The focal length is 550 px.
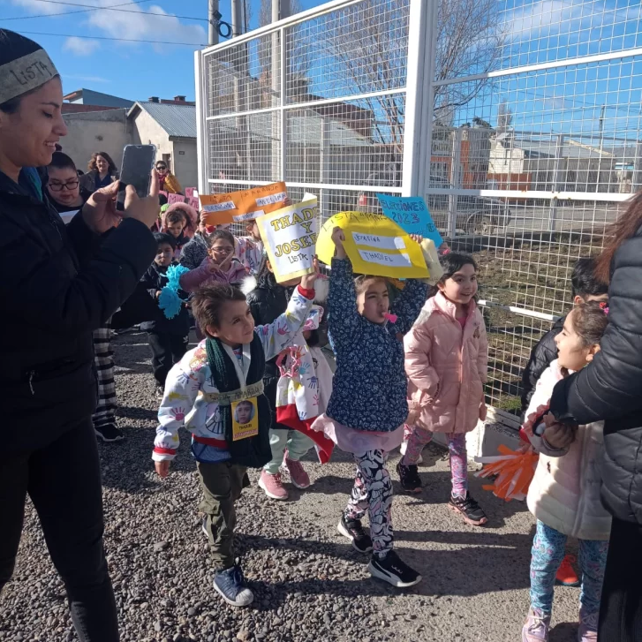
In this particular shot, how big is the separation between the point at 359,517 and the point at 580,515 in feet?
4.04

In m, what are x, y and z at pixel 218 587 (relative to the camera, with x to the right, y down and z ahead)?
(-0.49, 1.27, 2.63)

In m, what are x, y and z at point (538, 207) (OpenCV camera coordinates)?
(1.48, -0.78, 3.76)

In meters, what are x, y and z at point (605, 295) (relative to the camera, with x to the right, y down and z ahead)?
(1.47, -0.13, 2.84)

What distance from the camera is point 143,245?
1.67 metres

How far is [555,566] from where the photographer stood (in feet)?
7.59

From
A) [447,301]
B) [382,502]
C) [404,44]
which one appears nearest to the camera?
[382,502]

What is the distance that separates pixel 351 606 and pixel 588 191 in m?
2.76

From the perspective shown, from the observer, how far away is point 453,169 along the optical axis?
427 cm

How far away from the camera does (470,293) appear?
10.9 ft

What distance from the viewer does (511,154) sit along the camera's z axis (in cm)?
378

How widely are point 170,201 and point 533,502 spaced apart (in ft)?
18.7

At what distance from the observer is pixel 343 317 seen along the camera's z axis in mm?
2801

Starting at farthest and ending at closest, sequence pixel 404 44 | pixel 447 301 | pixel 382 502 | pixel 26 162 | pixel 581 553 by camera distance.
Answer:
pixel 404 44, pixel 447 301, pixel 382 502, pixel 581 553, pixel 26 162

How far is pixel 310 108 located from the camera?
18.3 feet

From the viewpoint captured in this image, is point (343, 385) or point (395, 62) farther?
point (395, 62)

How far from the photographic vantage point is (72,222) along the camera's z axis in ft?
6.85

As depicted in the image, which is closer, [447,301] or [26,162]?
[26,162]

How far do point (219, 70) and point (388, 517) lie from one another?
6505mm

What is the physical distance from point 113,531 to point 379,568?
5.05ft

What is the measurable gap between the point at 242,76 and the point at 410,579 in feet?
20.4

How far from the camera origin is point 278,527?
3198mm
